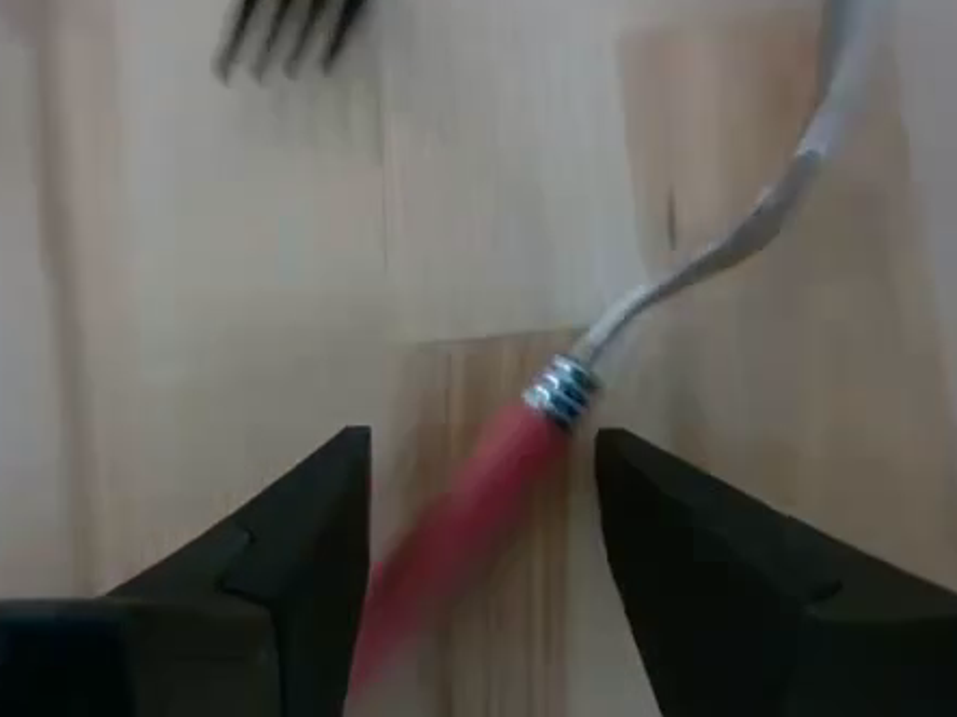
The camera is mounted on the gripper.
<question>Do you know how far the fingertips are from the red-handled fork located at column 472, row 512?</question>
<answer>0.4 in</answer>
